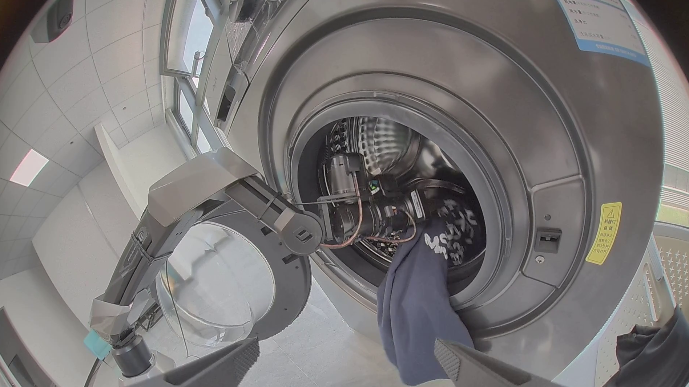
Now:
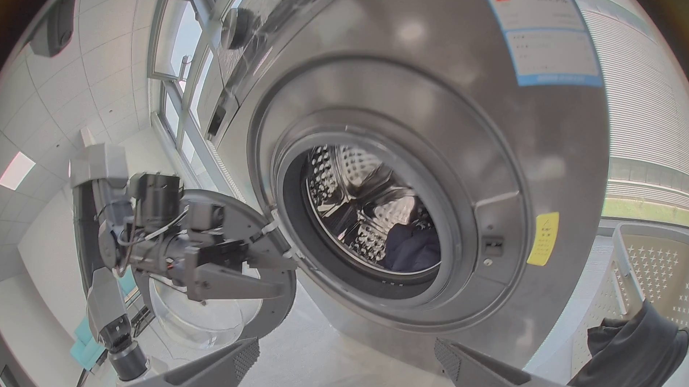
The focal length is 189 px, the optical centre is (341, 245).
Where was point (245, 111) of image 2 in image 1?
[256, 87]
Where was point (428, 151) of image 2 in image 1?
[477, 122]
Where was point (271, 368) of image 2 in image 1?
[282, 365]
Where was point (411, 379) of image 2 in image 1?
[429, 384]
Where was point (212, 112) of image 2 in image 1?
[221, 94]
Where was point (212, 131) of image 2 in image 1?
[221, 117]
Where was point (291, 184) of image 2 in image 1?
[306, 171]
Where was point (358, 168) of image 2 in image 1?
[377, 158]
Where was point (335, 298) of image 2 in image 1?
[353, 296]
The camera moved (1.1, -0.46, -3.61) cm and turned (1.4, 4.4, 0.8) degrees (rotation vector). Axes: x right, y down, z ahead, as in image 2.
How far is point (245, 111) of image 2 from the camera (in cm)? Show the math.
In image 1: (256, 87)
Lens distortion: too large to triangulate
Estimated depth ~ 22.6 cm
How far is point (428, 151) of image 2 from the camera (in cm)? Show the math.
In image 1: (477, 122)
Lens distortion: too large to triangulate
Estimated depth ~ 14.6 cm
